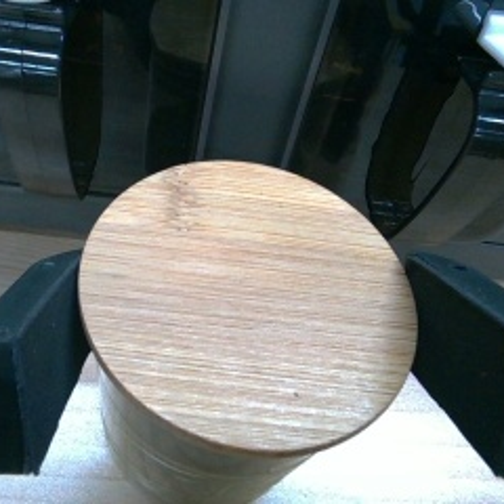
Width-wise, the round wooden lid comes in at 5.6 centimetres.
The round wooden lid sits 7.5 centimetres from the camera.
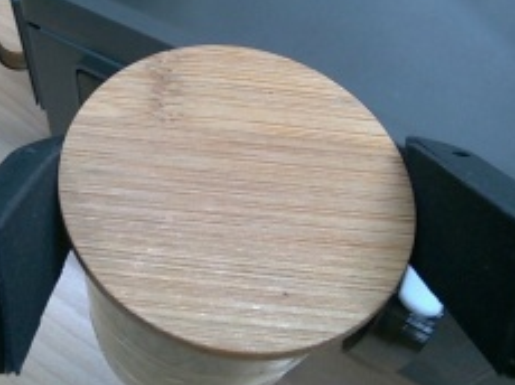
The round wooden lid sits 8.5 centimetres from the camera.
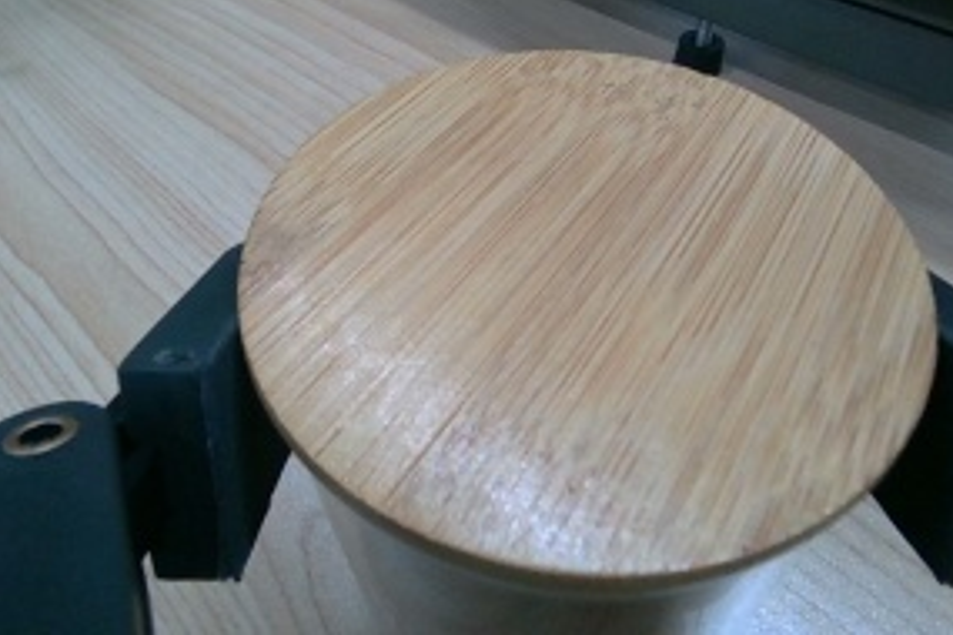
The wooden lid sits 5.8 centimetres from the camera.
